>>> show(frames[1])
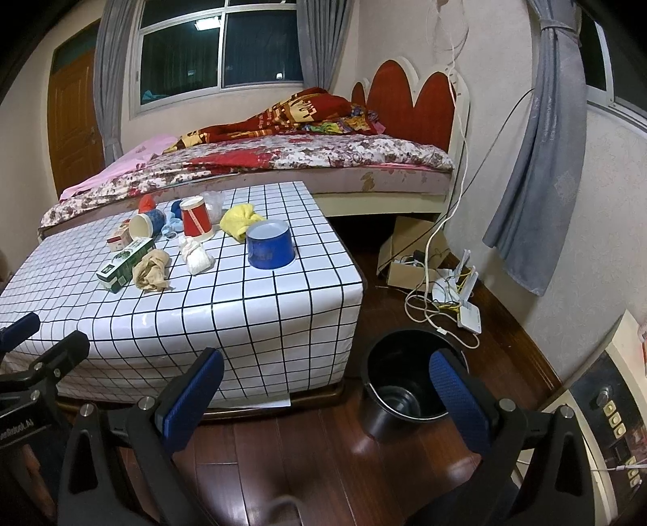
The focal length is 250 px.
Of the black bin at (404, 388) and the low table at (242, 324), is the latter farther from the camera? No
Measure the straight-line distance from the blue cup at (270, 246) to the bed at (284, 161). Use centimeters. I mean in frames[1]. Roughly 54.2 centimetres
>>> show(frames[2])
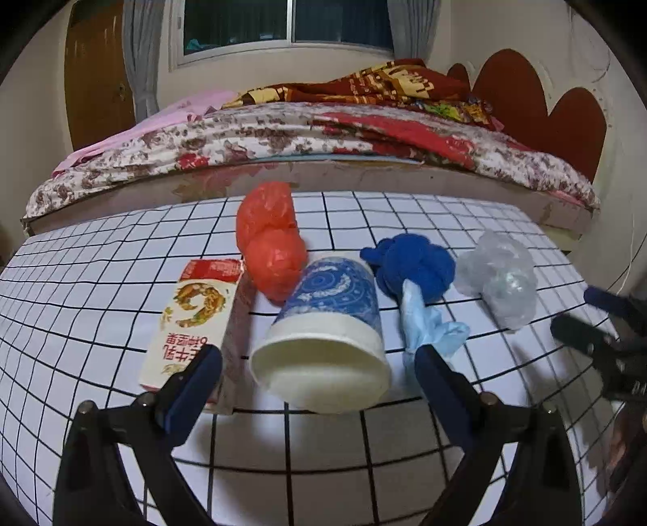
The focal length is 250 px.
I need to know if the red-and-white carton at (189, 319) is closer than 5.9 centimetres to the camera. No
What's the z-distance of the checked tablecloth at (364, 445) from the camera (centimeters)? Roughly 11.7 centimetres
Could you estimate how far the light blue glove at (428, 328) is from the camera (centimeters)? Roughly 14.4 centimetres
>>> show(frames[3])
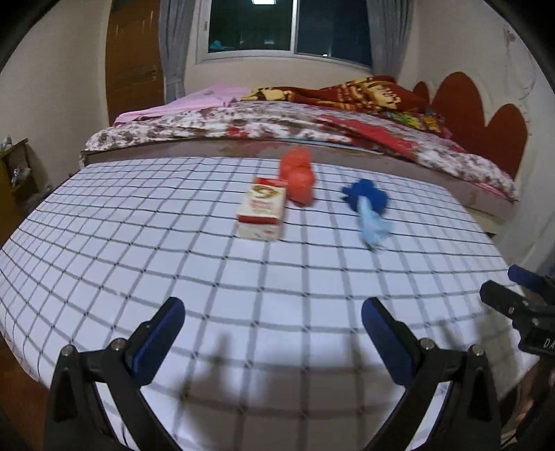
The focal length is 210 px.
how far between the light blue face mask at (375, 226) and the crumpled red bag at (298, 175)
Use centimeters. Roughly 13.4 centimetres
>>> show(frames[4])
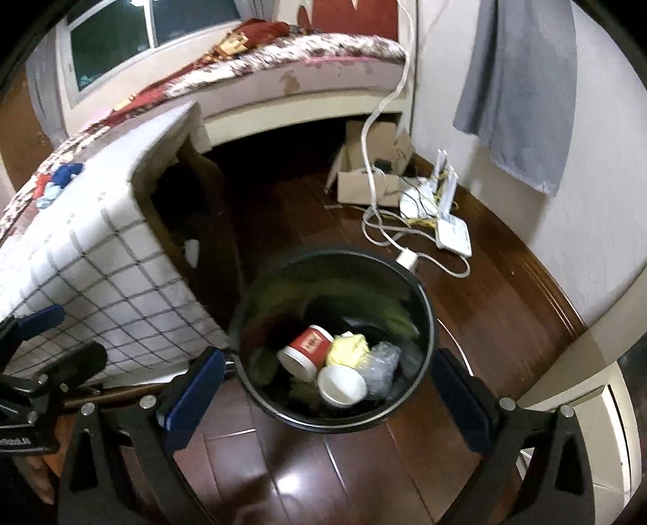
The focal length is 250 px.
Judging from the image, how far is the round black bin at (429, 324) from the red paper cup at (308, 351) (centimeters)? Roughly 20.0 centimetres
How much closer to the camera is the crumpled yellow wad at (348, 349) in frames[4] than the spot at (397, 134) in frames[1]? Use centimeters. 88.6 centimetres
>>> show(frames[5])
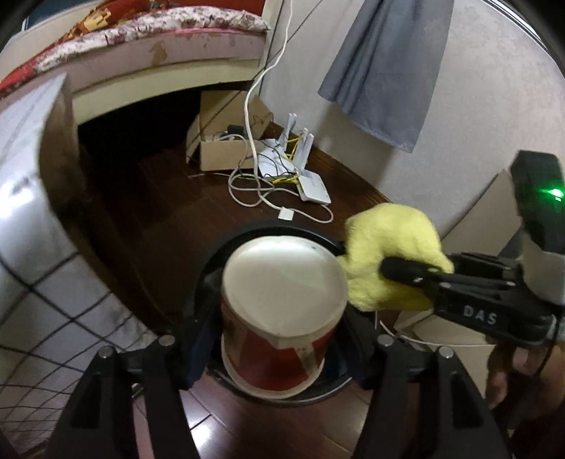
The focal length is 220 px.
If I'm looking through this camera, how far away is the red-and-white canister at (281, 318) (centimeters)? Roughly 7.8 centimetres
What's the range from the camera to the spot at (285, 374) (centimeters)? Roughly 9.0 centimetres
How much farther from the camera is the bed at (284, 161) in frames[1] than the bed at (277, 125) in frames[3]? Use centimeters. 26.6 centimetres
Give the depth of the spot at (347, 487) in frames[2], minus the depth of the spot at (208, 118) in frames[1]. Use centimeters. -155.5 centimetres
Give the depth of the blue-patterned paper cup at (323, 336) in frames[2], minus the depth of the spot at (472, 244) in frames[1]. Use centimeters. -89.4 centimetres
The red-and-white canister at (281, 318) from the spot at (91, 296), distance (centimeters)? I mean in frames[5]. Roughly 9.7 centimetres
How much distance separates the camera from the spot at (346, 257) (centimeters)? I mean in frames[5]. Roughly 15.6 centimetres
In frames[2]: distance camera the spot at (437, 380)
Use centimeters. Roughly 8.1 centimetres
